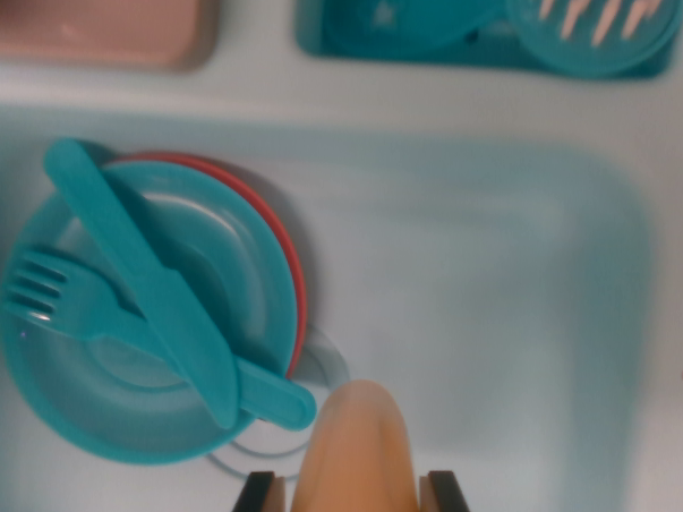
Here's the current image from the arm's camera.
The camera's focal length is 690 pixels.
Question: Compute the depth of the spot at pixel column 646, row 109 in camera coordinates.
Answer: The depth is 0.166 metres.

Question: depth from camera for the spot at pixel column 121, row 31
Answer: Somewhere near 0.160 metres.

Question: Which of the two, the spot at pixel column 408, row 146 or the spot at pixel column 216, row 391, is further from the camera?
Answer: The spot at pixel column 216, row 391 lies farther out.

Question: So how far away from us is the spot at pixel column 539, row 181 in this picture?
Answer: The depth is 0.207 metres.

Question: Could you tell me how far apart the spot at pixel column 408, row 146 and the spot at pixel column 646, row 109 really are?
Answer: That's roughly 0.059 metres.

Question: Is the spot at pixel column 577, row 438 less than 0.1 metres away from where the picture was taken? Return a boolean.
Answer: false

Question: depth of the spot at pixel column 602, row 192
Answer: About 0.185 metres from the camera.

